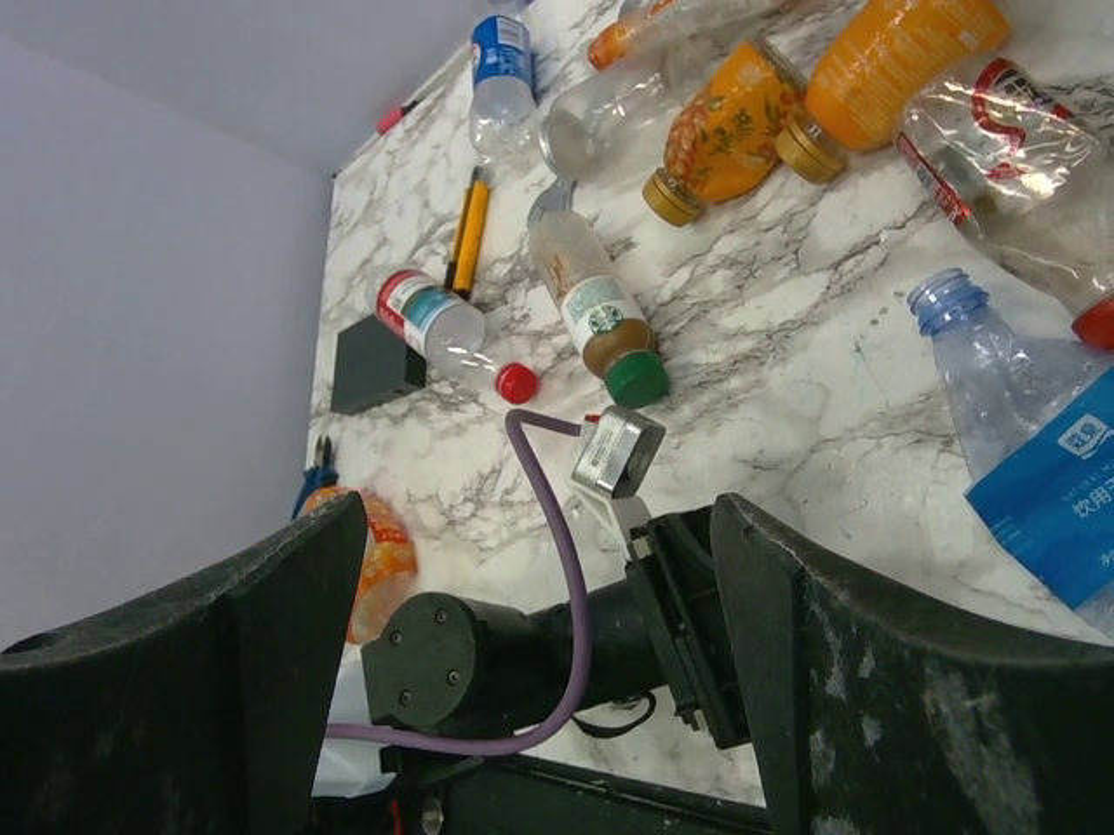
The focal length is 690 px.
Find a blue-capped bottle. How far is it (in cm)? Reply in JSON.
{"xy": [505, 112], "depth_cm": 62.1}
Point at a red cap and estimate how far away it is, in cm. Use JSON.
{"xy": [516, 383], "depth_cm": 54.7}
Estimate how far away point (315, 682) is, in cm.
11.9
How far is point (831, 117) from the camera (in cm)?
36.9
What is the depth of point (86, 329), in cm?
76.7
